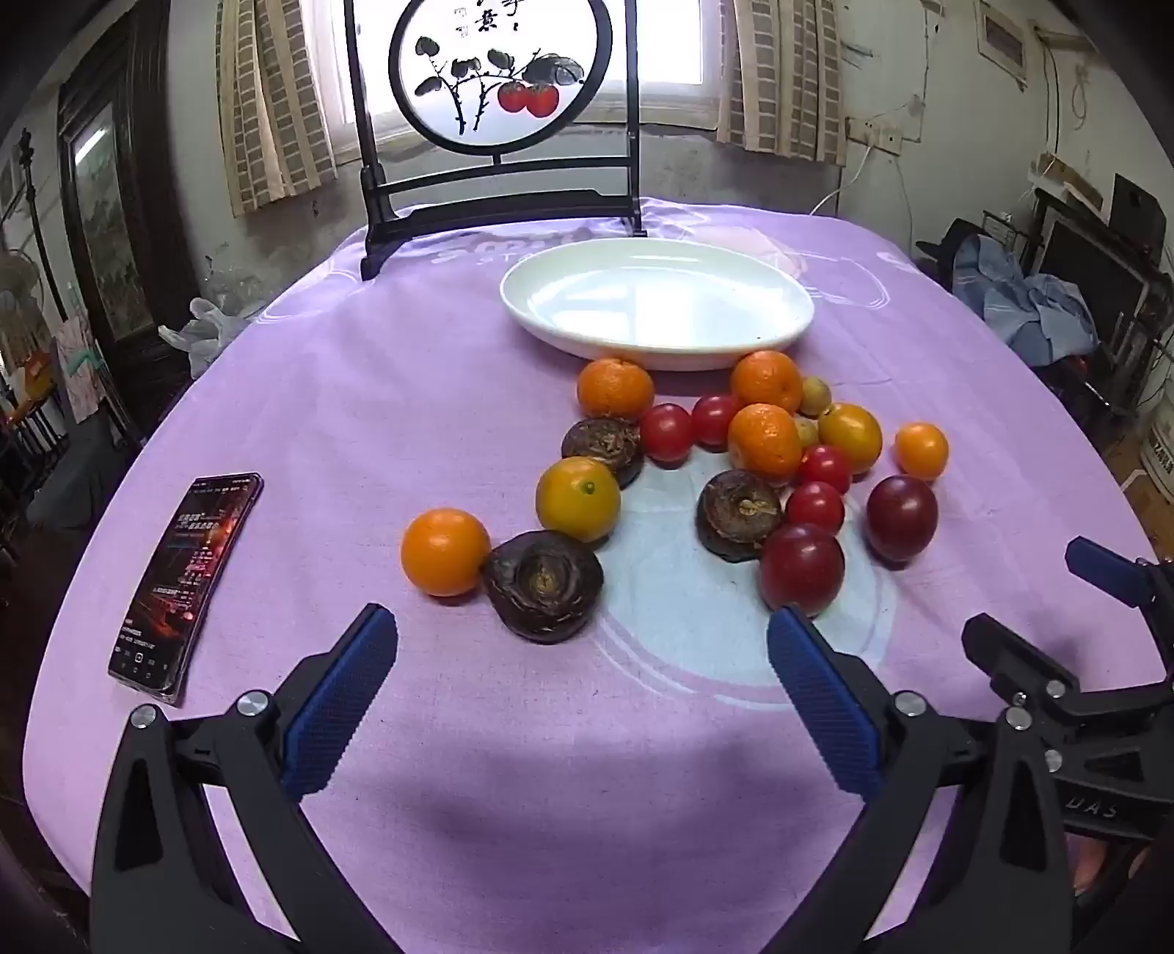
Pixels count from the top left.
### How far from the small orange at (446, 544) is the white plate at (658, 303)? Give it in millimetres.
286

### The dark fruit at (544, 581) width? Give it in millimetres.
44

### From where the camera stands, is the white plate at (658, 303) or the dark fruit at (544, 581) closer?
dark fruit

